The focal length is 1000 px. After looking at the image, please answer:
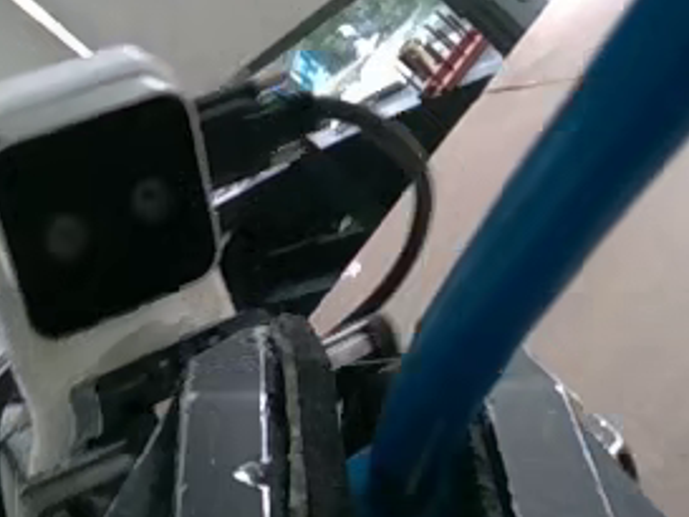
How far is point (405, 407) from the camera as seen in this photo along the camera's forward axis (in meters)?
0.072

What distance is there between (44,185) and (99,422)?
4.7 centimetres

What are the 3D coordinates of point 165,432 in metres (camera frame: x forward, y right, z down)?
(0.074, -0.013, 0.013)

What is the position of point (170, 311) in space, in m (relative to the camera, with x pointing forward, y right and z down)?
(0.199, -0.035, 0.011)

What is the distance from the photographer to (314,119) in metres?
0.207

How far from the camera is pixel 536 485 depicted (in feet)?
0.230

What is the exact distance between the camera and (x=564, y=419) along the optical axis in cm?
7.6

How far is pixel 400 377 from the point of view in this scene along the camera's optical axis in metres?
0.073

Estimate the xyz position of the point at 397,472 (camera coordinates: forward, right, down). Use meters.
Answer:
(0.074, 0.004, 0.016)

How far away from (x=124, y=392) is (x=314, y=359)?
0.377 ft

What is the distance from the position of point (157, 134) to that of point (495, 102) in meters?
0.492

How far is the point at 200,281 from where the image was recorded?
7.90 inches

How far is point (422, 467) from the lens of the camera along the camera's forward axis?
7.4cm

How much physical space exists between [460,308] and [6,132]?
0.131 m

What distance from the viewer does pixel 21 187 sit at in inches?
6.93

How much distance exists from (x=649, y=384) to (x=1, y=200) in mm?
239

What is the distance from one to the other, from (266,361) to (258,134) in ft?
0.411

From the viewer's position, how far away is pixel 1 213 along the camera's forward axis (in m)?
0.176

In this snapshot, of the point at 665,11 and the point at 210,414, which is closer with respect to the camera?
the point at 665,11
